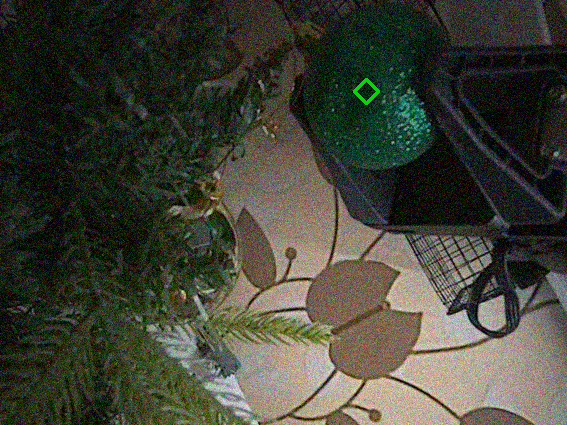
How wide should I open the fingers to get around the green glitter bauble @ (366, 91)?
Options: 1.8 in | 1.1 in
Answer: 1.8 in
